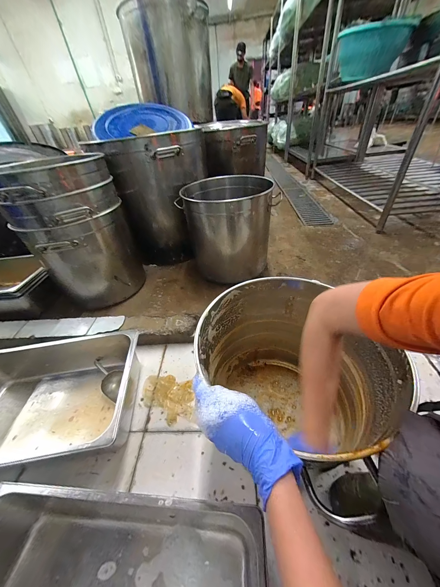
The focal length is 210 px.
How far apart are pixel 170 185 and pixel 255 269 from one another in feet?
2.032

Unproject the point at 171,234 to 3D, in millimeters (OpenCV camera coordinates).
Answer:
(-281, -338, 1187)

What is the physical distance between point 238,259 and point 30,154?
1.484 meters

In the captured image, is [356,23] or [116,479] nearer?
[116,479]

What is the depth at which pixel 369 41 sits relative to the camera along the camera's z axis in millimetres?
1545

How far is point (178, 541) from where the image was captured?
42.8cm

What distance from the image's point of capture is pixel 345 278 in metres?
0.981

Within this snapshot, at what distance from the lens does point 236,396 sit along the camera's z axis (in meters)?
0.276

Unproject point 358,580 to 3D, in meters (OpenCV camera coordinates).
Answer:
(0.249, 0.518, 0.374)

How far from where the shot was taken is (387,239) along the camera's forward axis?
1227 millimetres

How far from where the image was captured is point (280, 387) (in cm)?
65.3

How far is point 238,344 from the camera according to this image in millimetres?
626

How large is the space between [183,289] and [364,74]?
7.705 feet

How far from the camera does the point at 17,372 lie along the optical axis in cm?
70.8

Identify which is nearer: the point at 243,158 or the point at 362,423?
the point at 362,423

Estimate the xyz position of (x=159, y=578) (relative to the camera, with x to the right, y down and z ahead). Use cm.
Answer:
(-11.5, 54.6, 39.6)

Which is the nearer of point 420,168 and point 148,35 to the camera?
point 148,35

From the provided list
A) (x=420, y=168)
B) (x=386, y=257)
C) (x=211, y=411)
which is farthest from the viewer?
(x=420, y=168)

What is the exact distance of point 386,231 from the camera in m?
1.356

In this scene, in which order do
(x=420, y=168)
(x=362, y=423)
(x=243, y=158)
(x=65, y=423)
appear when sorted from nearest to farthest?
(x=362, y=423), (x=65, y=423), (x=243, y=158), (x=420, y=168)

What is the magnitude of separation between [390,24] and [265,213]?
2063 mm

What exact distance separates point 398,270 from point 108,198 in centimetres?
132.6

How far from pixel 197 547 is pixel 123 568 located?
0.149 metres
